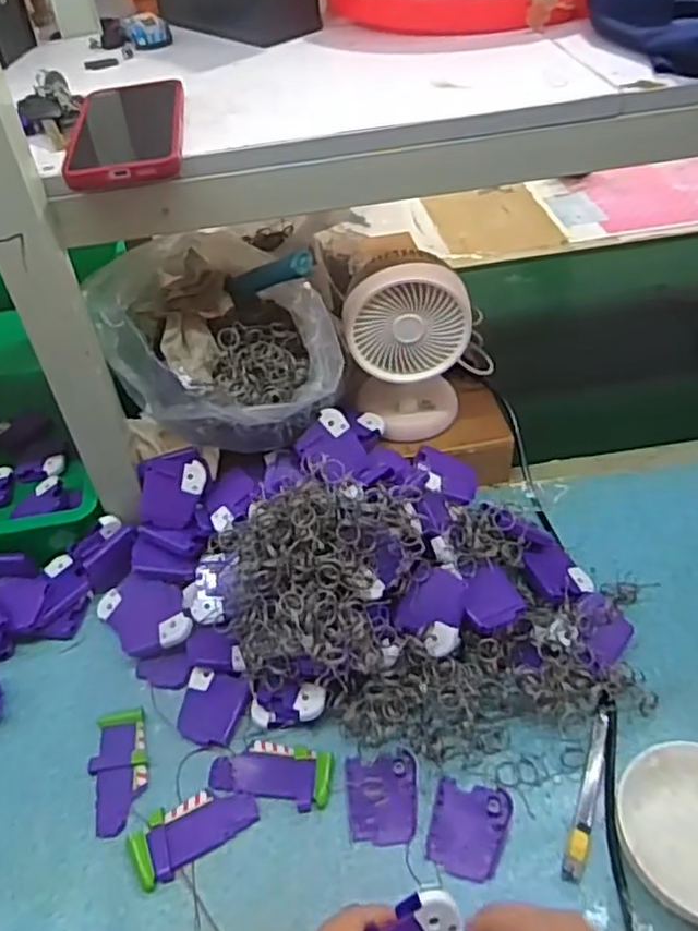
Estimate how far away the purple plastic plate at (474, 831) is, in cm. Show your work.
Edge pixels: (478, 785), (460, 879)
Actual size ≈ 6.7 cm
Size in the image = √((478 - 460)² + (879 - 785)²) = 96 px
Focal length ≈ 730 px
Distance from the camera = focal length · actual size / size in the image = 730 · 6.7 / 96 = 50.9 cm
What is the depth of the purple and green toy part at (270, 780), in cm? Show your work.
Edge pixels: (211, 764), (330, 792)
Actual size ≈ 9.2 cm
Size in the image = √((330 - 211)² + (792 - 764)²) = 122 px
Distance from the camera = focal length · actual size / size in the image = 730 · 9.2 / 122 = 55.0 cm
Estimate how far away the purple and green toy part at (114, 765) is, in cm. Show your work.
Edge pixels: (110, 714), (120, 833)
Actual size ≈ 9.3 cm
Size in the image = √((120 - 110)² + (833 - 714)²) = 119 px
Distance from the camera = focal length · actual size / size in the image = 730 · 9.3 / 119 = 57.1 cm
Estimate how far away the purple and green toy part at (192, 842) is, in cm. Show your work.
Edge pixels: (136, 878), (254, 798)
Actual size ≈ 10.3 cm
Size in the image = √((254 - 136)² + (878 - 798)²) = 143 px
Distance from the camera = focal length · actual size / size in the image = 730 · 10.3 / 143 = 52.6 cm
